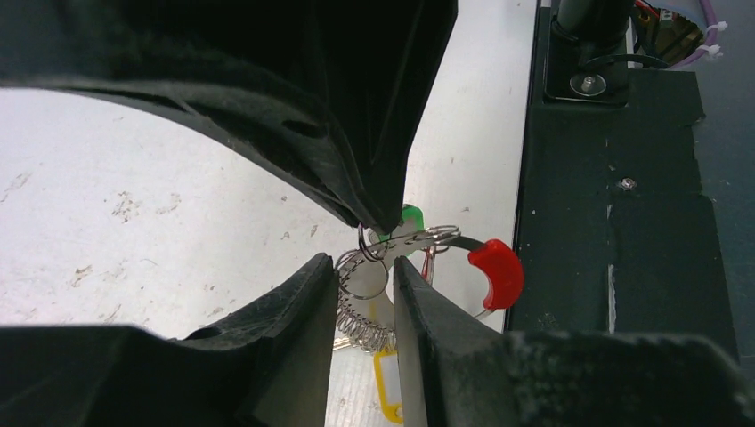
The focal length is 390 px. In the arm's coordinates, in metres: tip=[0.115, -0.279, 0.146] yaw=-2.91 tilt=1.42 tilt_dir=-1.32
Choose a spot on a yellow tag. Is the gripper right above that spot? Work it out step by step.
Yellow tag: pixel (386, 358)
Going straight down, the gripper lands at: (362, 261)
Error right in the image ≈ -0.005 m (as if seen from straight overhead; perspective puts the point's pixel right of the landing spot)
Error up in the image ≈ -0.010 m
Image right, in the arm's axes = (cos(yaw), sin(yaw)) = (cos(-2.91), sin(-2.91)) = (-0.973, -0.230)
Image up, in the arm's axes = (-sin(yaw), cos(yaw)) = (0.230, -0.973)
Move = error right × image right + error up × image up = -0.005 × (-0.973, -0.230) + (-0.010) × (0.230, -0.973) = (0.003, 0.011) m
Goal = tip + move = (0.115, -0.279) + (0.003, 0.011) = (0.118, -0.268) m
Length of the move = √(0.003² + 0.011²) = 0.011 m
Lined up (within 0.02 m)? 0.011 < 0.02, so yes
